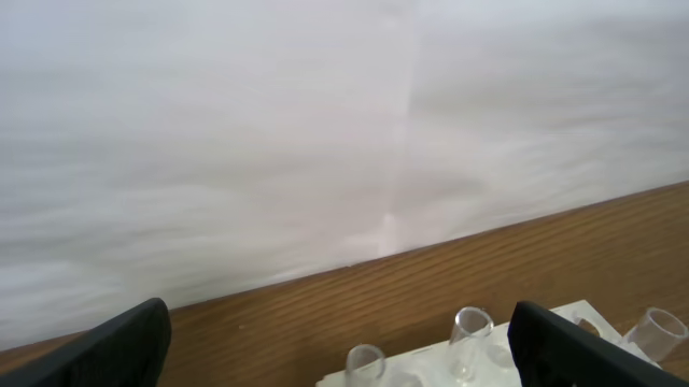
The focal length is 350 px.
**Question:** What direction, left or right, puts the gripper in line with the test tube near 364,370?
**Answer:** Right

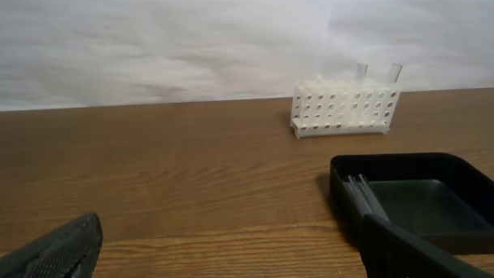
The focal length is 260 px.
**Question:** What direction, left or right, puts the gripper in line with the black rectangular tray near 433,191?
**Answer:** Right

